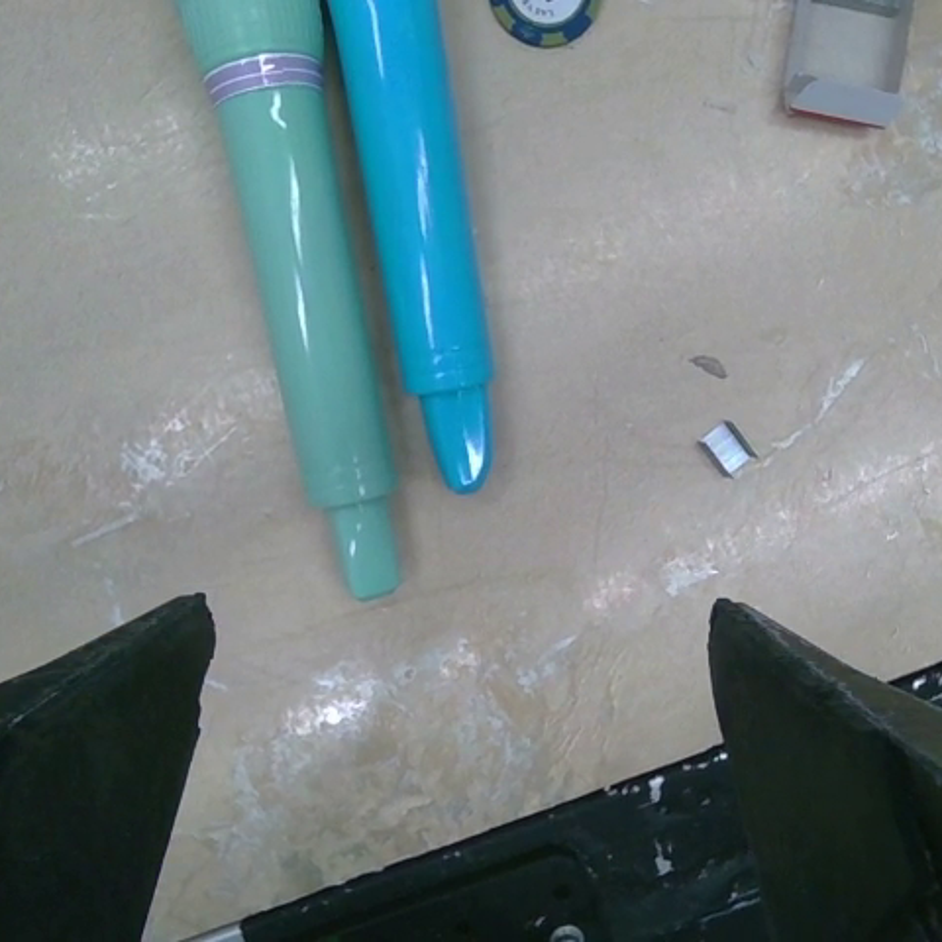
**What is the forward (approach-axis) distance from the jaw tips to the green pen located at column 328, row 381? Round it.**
12 cm.

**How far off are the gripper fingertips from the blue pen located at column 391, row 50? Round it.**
The blue pen located at column 391, row 50 is 19 cm away.

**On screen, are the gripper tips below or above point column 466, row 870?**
The gripper tips appear above point column 466, row 870 in the photo.

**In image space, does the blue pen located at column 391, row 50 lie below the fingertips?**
No.

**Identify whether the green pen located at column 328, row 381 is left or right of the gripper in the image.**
From what I can see, left.

